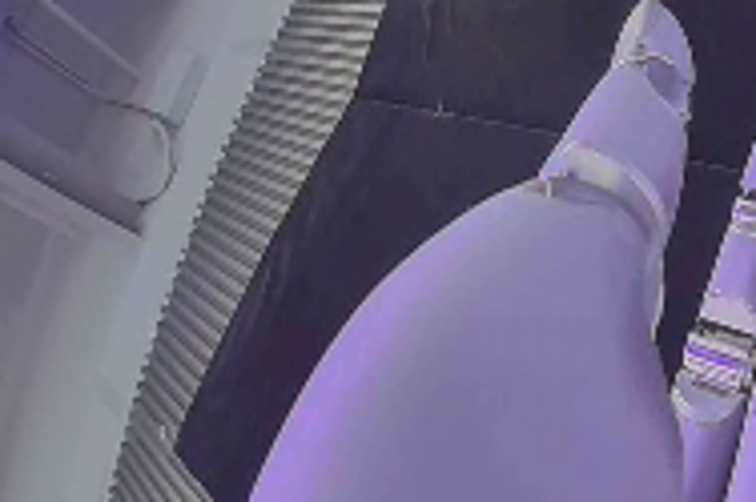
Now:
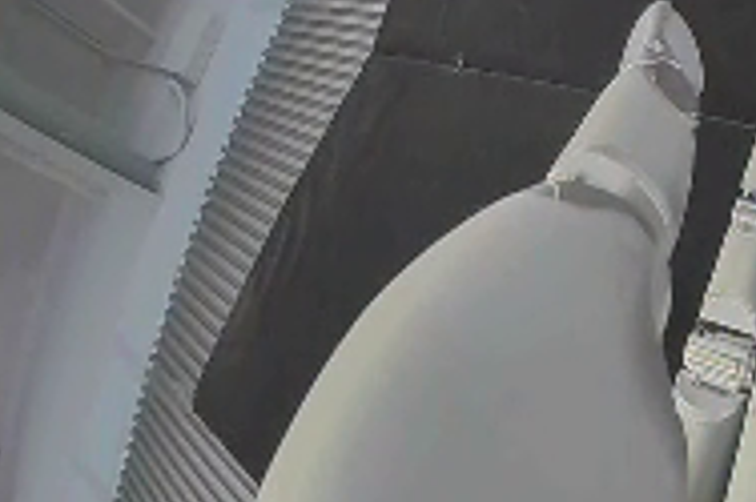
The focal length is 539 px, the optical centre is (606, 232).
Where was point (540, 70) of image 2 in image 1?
[519, 116]
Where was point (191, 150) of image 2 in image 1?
[174, 192]
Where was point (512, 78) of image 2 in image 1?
[491, 124]
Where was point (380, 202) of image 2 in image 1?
[361, 248]
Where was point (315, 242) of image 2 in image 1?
[298, 287]
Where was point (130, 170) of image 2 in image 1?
[113, 211]
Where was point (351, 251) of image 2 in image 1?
[333, 296]
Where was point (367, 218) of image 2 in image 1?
[349, 264]
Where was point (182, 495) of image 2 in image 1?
out of view
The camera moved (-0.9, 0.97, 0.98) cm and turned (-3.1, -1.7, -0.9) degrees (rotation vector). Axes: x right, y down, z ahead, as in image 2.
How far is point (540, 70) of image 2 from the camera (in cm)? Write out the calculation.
Same point in image 1: (519, 116)
Lens distortion: too large to triangulate
Depth ≈ 87.7 cm
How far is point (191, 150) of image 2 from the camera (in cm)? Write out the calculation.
Same point in image 1: (174, 192)
Lens distortion: too large to triangulate
Depth ≈ 143.7 cm
